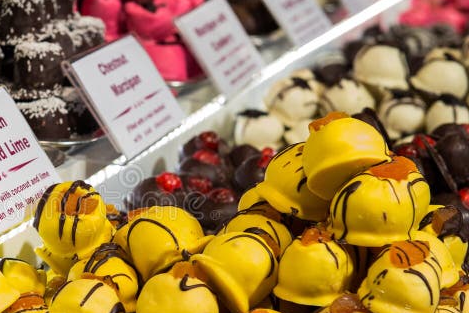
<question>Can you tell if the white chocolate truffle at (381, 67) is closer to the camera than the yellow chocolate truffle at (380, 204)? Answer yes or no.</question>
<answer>no</answer>
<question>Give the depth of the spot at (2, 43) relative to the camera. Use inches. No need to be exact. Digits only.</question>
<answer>25</answer>
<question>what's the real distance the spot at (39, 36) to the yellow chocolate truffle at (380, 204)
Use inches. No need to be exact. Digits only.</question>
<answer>10</answer>
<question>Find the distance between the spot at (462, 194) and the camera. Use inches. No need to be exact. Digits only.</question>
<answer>23</answer>
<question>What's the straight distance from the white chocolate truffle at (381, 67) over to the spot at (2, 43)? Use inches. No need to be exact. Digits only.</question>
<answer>10</answer>
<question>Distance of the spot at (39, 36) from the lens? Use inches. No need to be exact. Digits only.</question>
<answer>25</answer>
